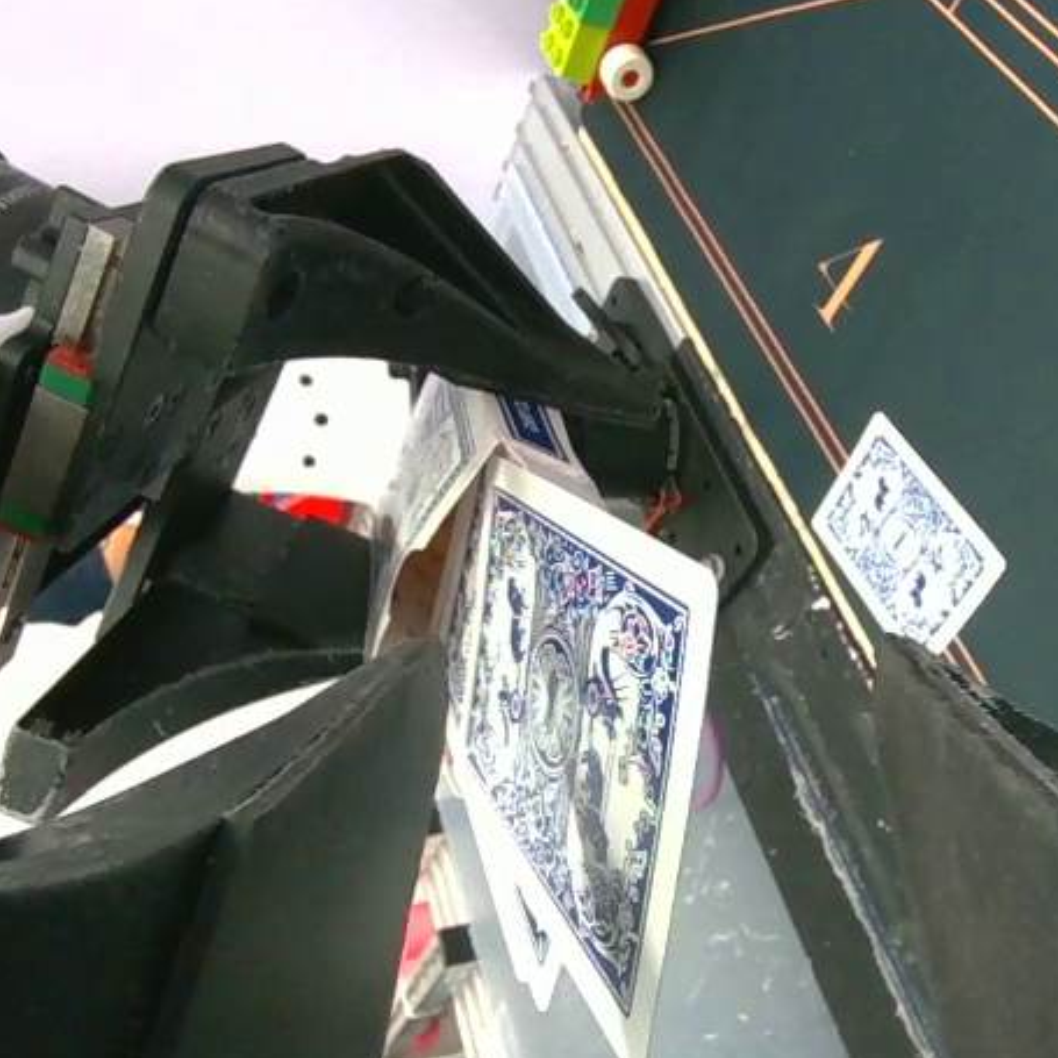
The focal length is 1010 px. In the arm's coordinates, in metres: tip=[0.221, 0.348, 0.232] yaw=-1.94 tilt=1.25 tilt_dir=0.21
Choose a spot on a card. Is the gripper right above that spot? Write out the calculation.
Card: pixel (914, 554)
Going straight down, the gripper lands at: (649, 706)
Gap right in the image ≈ -0.155 m (measured parallel to the ground, though from here the point appears right of the landing spot)
Gap up in the image ≈ 0.041 m
Image right, in the arm's axes = (cos(yaw), sin(yaw)) = (cos(-1.94), sin(-1.94)) = (-0.361, -0.933)
Image up, in the arm's axes = (-sin(yaw), cos(yaw)) = (0.933, -0.361)
Move = gap right × image right + gap up × image up = -0.155 × (-0.361, -0.933) + 0.041 × (0.933, -0.361) = (0.094, 0.130) m
Target = tip + move = (0.221, 0.348) + (0.094, 0.130) = (0.315, 0.478) m
Distance to move = √(0.094² + 0.130²) = 0.160 m
Lined up (within 0.02 m)? 0.160 ≥ 0.02, so no
